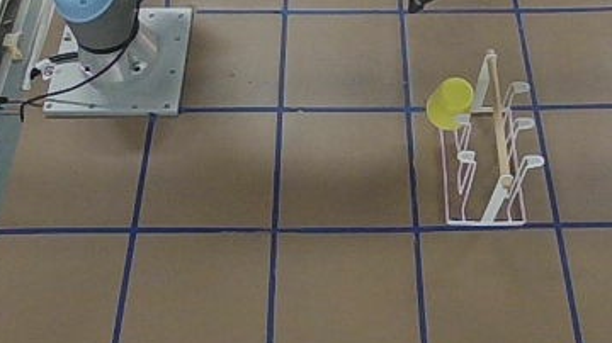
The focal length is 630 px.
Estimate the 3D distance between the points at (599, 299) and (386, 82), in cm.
53.3
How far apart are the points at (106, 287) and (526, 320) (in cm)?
67.2
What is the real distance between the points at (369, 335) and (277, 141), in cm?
38.2
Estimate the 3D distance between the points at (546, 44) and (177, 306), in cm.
85.0
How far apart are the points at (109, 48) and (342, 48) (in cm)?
43.7
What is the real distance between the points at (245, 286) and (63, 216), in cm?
34.3
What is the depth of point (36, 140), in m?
1.15
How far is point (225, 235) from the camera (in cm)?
105.8
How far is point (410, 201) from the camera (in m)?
1.09
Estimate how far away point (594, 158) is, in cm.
112.2
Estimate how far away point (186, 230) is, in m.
1.06
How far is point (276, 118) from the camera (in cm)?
117.3
